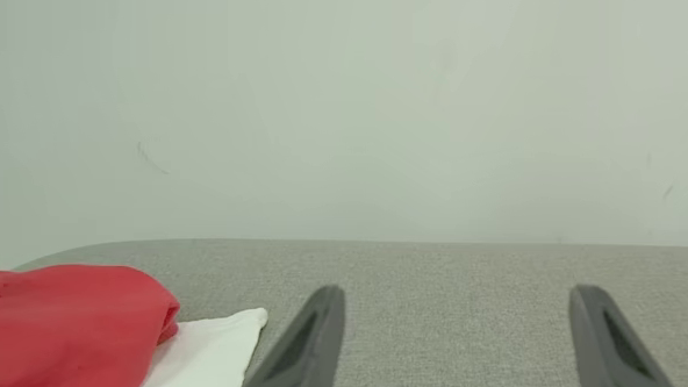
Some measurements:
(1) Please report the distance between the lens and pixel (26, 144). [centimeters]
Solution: 64.3 cm
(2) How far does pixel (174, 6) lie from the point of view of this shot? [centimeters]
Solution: 58.0 cm
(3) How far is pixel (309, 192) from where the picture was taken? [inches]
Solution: 24.5 in
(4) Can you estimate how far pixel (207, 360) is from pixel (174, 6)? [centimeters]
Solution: 38.6 cm
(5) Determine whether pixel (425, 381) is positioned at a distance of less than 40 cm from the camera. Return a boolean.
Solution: true
